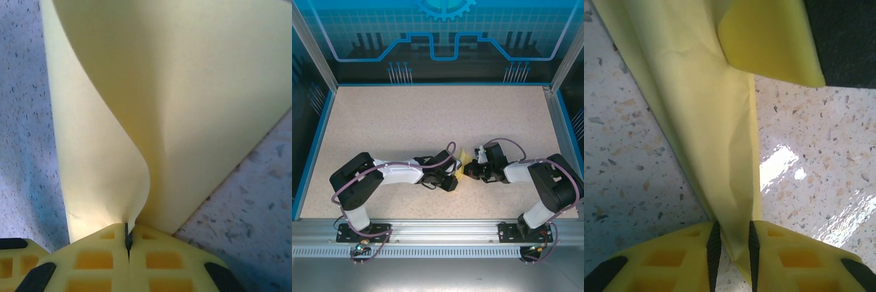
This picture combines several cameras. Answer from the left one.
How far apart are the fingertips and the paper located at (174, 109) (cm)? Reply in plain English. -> The paper located at (174, 109) is located 5.3 centimetres from the end effector's fingertips.
